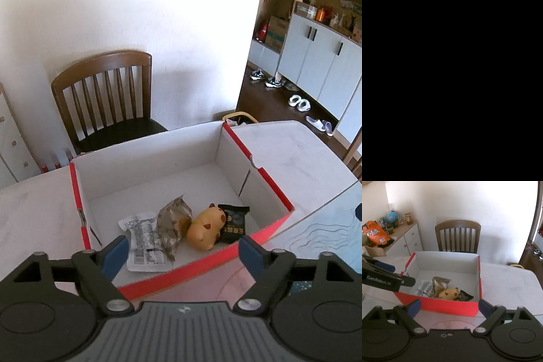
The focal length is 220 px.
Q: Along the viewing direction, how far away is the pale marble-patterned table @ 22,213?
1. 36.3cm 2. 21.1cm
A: 1.
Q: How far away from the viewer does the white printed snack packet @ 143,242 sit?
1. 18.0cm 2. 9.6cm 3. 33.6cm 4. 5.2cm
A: 3.
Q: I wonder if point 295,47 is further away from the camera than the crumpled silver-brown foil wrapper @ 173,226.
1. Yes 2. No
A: 1.
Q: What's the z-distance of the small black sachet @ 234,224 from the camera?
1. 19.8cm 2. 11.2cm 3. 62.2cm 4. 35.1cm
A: 4.
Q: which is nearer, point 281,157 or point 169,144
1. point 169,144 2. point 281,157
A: 1.
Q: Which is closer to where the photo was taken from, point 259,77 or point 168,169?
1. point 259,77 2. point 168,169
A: 2.
